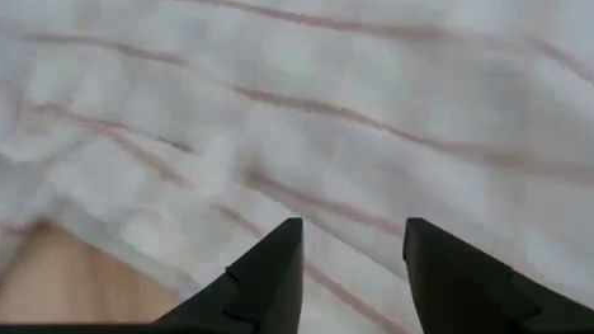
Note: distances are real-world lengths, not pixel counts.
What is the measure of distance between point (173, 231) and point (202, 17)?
15.6 centimetres

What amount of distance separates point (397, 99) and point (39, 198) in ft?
0.888

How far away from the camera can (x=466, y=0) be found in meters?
0.238

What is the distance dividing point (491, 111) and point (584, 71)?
50mm

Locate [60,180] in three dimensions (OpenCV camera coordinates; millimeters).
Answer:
(-176, 10, 313)

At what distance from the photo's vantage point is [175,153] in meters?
0.283

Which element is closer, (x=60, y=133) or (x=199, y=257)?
(x=199, y=257)

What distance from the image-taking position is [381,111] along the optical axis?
0.789 feet

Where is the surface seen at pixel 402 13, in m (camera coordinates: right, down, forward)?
(0.066, -0.095, 0.250)

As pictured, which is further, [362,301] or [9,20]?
[9,20]

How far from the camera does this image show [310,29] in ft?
0.887

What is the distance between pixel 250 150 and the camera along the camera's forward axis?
264mm

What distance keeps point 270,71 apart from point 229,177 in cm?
7.5

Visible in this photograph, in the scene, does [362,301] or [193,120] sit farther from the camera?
[193,120]

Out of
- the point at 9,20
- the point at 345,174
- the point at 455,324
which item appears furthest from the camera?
the point at 9,20

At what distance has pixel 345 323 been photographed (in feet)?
0.719

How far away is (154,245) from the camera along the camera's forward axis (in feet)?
0.884

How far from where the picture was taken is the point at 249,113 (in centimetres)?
27.1

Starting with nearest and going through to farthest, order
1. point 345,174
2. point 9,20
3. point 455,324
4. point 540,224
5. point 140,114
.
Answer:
point 455,324 → point 540,224 → point 345,174 → point 140,114 → point 9,20

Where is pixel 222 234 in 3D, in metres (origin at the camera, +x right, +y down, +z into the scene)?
(-0.045, 0.041, 0.255)

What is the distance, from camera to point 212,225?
0.259 meters

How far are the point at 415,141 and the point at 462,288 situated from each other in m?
0.166

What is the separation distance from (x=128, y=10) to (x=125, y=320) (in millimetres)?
233
